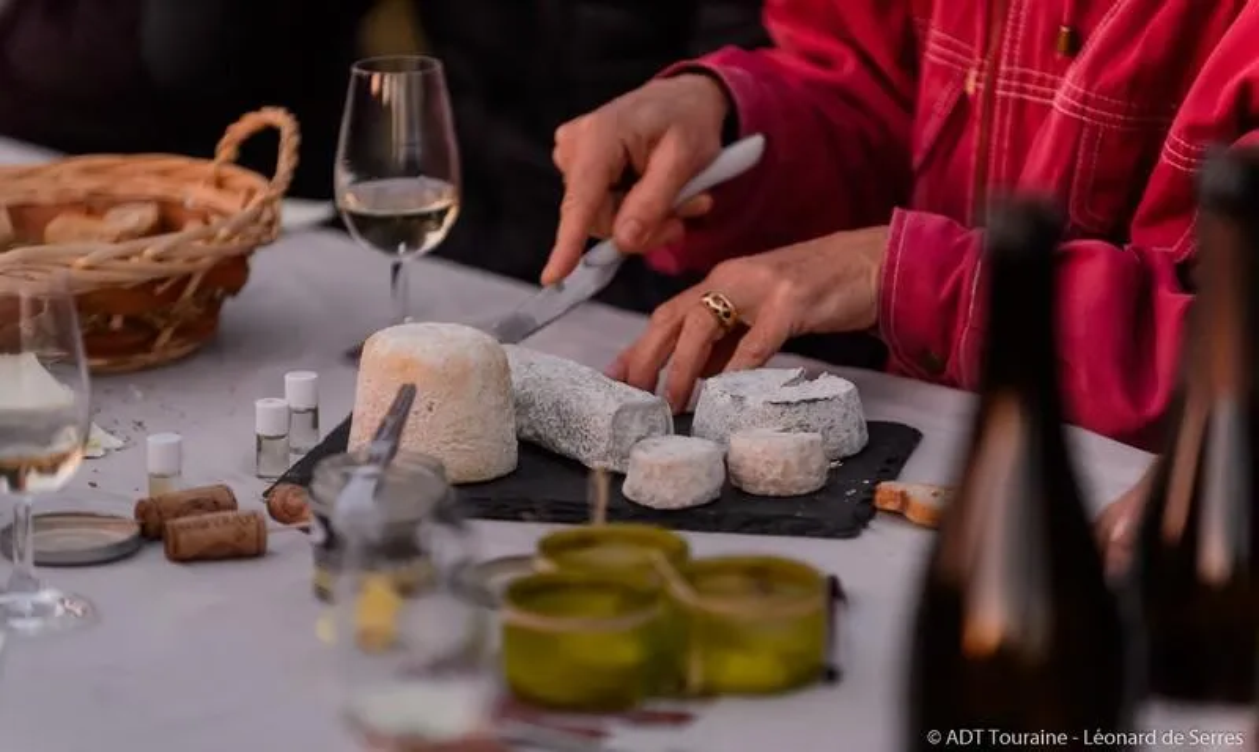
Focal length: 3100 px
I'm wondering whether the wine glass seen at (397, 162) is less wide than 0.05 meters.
no

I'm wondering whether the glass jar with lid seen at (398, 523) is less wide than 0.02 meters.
no

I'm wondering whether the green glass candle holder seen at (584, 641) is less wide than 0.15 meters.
yes

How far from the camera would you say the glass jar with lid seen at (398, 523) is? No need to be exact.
1.2 meters

